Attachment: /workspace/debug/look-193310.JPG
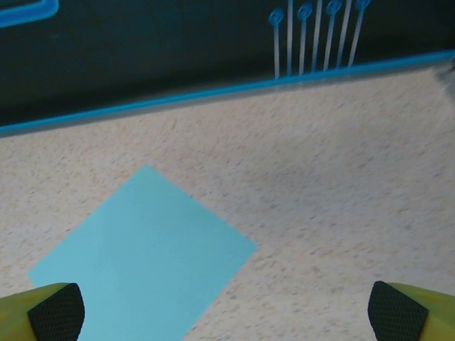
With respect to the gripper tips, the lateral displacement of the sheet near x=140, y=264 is 9.1 cm left.
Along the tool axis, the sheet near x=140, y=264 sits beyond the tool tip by 18.7 cm.
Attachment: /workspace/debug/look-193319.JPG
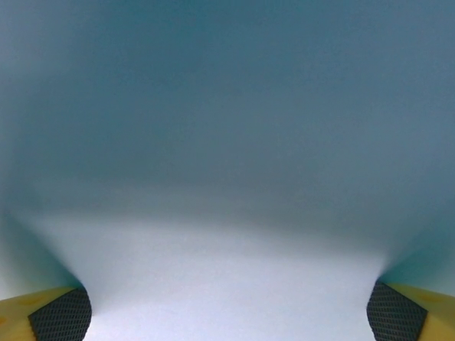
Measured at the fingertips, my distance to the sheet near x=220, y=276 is 0.9 cm.
